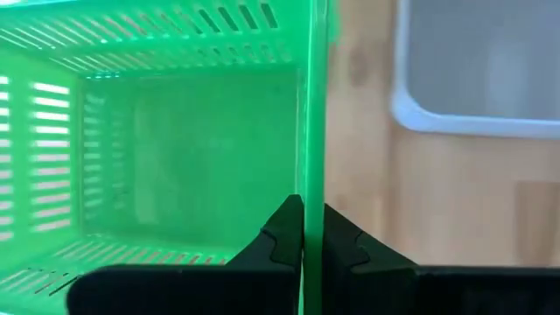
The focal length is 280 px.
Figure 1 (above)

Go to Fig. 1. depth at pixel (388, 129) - 239 mm
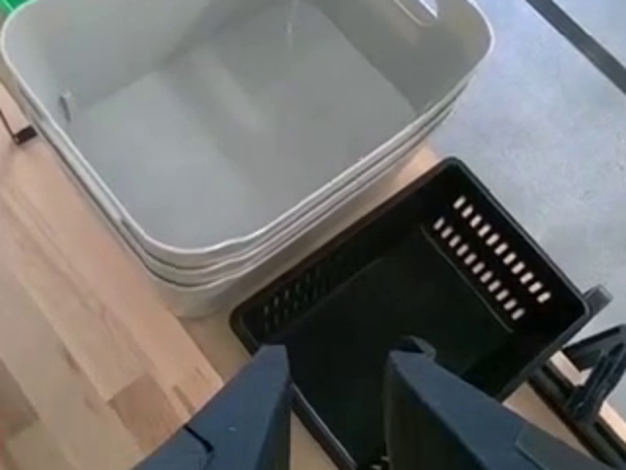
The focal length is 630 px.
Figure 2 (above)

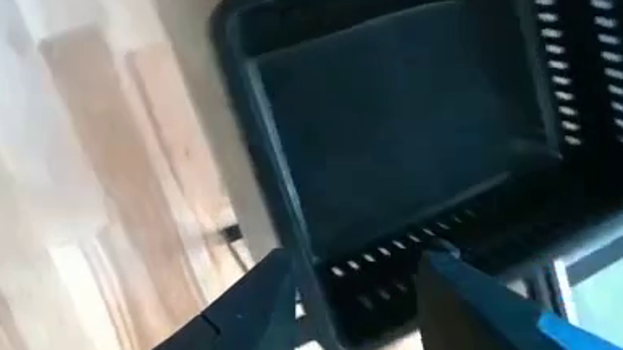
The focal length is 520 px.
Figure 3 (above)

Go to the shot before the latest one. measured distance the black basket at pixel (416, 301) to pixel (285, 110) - 133 mm
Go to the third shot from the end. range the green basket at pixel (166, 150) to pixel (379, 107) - 179 mm
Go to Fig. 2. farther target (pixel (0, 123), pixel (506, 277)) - pixel (0, 123)
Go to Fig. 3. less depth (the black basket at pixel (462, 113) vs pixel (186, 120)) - the black basket at pixel (462, 113)
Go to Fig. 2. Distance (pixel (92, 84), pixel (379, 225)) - 168 mm
